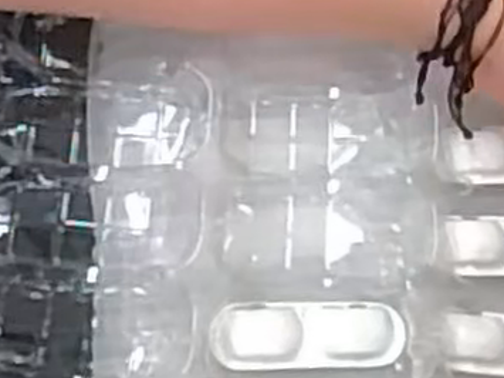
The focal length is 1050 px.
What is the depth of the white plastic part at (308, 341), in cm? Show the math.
Endpoints: (208, 337), (407, 337)
Physical size ~ 6.4 cm
Apparent size = 407 - 208 = 199 px
Distance = focal length * physical size / apparent size = 1050 * 6.4 / 199 = 33.8 cm
